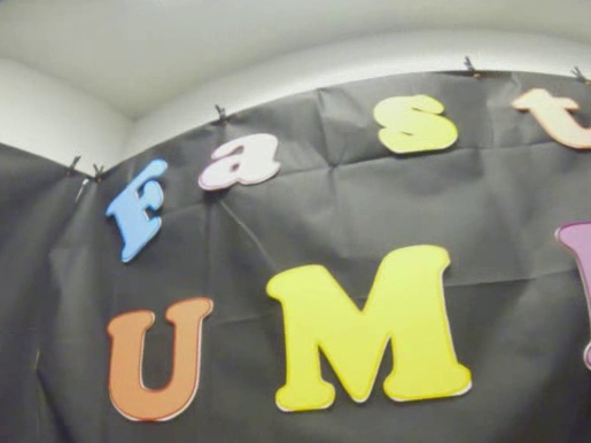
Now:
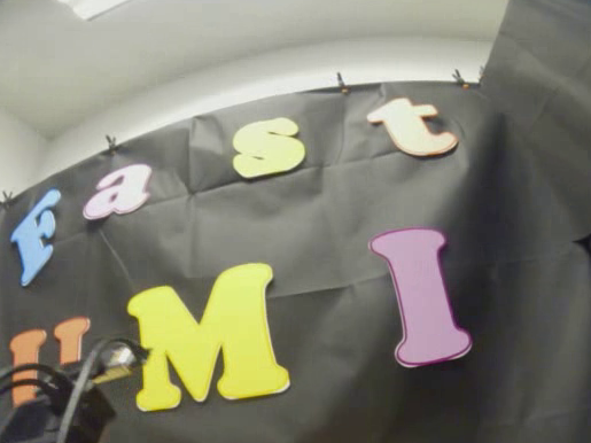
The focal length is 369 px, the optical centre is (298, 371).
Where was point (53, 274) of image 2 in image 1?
[163, 250]
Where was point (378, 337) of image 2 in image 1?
[566, 337]
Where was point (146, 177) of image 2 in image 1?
[273, 146]
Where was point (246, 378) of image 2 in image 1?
[420, 376]
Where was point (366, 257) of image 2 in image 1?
[546, 249]
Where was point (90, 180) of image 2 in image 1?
[201, 150]
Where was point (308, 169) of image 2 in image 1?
[463, 150]
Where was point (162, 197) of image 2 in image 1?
[296, 169]
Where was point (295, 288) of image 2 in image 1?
[472, 277]
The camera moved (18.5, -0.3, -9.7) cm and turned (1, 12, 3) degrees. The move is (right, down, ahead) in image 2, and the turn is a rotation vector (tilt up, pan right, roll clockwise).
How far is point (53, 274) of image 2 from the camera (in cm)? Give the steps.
Same point in image 1: (163, 250)
Lens distortion: too large to triangulate
Depth by eye ≈ 88.6 cm
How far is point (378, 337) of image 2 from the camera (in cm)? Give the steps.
Same point in image 1: (566, 337)
Lens distortion: too large to triangulate
Depth by eye ≈ 66.7 cm
